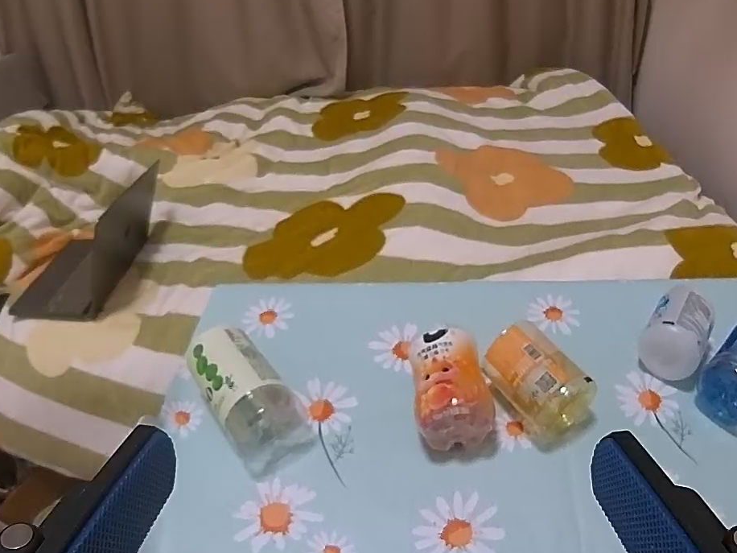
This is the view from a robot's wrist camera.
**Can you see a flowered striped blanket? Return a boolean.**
True

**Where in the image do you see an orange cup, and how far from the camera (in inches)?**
(x=450, y=394), 13.5in

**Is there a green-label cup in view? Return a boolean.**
True

